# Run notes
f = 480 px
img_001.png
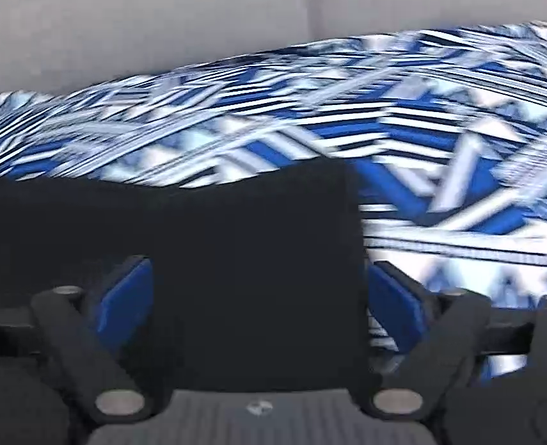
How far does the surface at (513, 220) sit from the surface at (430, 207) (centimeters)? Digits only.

4.5

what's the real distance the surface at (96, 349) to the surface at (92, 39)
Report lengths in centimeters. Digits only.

49.5

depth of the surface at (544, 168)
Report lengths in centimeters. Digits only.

24.4

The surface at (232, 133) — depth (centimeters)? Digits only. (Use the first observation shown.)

34.3

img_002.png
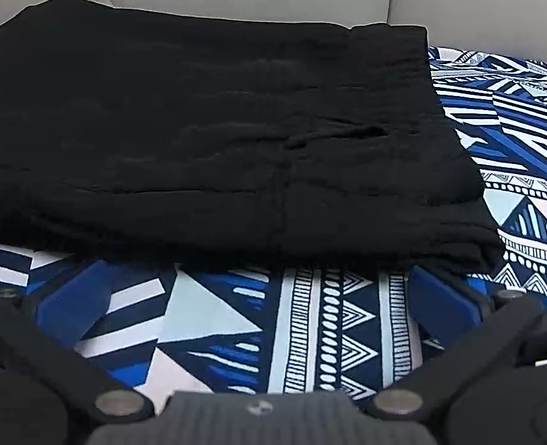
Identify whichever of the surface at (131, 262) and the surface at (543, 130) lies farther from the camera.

surface at (543, 130)

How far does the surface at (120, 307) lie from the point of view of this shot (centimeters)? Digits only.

14.1

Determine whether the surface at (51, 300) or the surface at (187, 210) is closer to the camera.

surface at (51, 300)

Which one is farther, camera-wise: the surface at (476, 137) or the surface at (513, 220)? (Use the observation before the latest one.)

surface at (476, 137)

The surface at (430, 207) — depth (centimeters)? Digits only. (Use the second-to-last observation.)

24.2

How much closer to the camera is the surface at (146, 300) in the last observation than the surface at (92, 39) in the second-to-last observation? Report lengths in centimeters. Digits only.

33.7

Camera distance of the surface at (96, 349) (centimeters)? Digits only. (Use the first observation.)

7.4

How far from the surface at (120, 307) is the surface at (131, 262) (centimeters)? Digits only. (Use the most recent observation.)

1.6

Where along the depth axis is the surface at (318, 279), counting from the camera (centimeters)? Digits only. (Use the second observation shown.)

15.0

